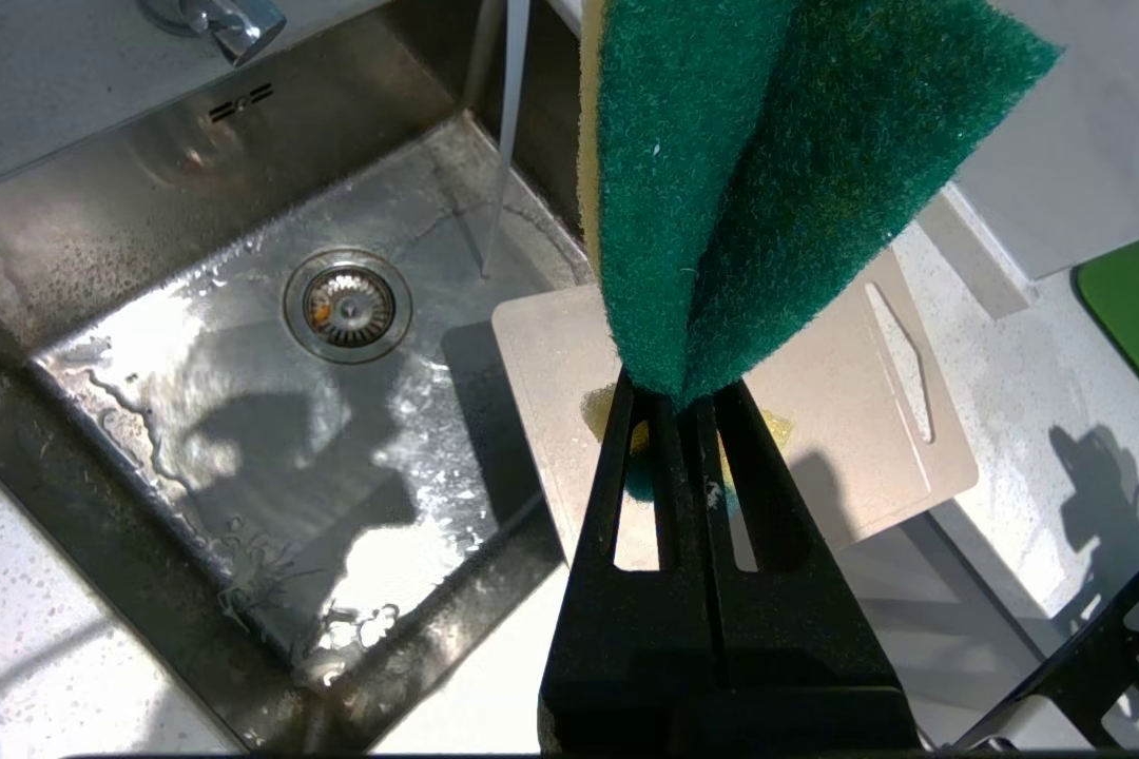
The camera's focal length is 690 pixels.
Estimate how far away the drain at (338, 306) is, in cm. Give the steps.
Real size: about 11.2 cm
Edges: (285, 306), (410, 306)
Apparent size = 410 - 285 = 125 px
Depth = focal length * real size / apparent size = 690 * 11.2 / 125 = 61.8 cm
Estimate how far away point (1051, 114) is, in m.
0.514
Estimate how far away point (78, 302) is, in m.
0.537
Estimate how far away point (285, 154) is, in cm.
57.5
